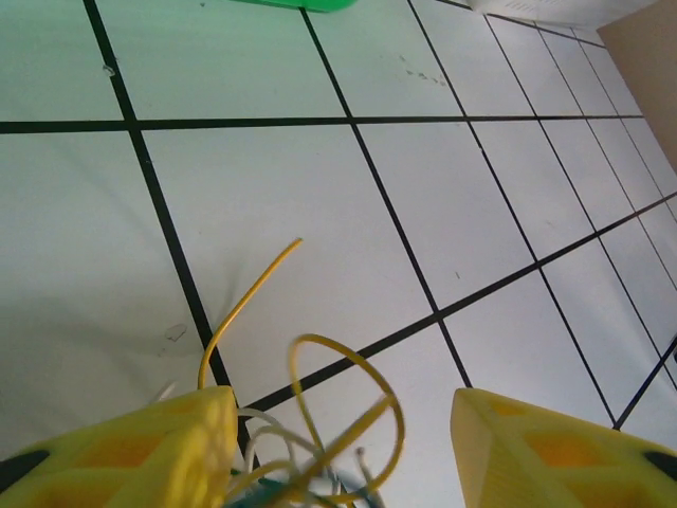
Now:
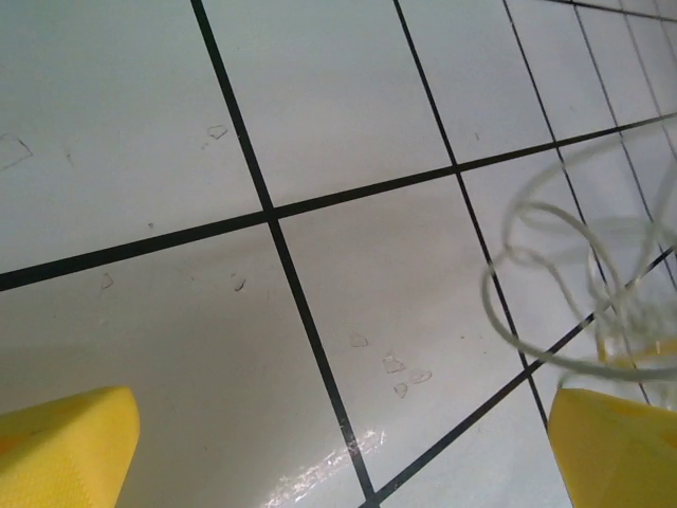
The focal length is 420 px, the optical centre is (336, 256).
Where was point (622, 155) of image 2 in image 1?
[605, 260]
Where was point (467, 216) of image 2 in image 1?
[453, 366]
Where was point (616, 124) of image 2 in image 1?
[594, 229]
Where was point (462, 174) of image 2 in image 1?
[446, 319]
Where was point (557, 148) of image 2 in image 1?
[540, 268]
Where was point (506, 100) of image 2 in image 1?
[483, 229]
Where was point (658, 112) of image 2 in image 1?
[633, 209]
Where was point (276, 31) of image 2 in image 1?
[243, 207]
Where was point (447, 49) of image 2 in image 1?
[421, 189]
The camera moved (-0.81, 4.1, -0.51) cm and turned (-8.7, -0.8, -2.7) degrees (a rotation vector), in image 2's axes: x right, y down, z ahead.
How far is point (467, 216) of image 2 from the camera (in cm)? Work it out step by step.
In image 1: (453, 366)
Lens distortion: small
Corrected for the turn = (453, 366) rotated by (8.7, 0.8, 2.7) degrees = (452, 306)
Disparity in y = 306 - 216 = 90 px
Pixels from centre = 306 - 256 = 50 px
Depth = (focal length * move down - pixels from centre * move ahead) / disparity = (420 * 4.1 - 50 * (-0.51)) / 90 = (1722 - (-25.5)) / 90 = 1747.5 / 90 = 19.4 cm
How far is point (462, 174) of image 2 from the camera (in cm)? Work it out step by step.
In image 1: (446, 319)
Lens distortion: small
Corrected for the turn = (446, 319) rotated by (8.7, 0.8, 2.7) degrees = (449, 260)
Disparity in y = 260 - 174 = 86 px
Pixels from centre = 260 - 256 = 4 px
Depth = (focal length * move down - pixels from centre * move ahead) / disparity = (420 * 4.1 - 4 * (-0.51)) / 86 = (1722 - (-2.04)) / 86 = 1724.04 / 86 = 20.0 cm
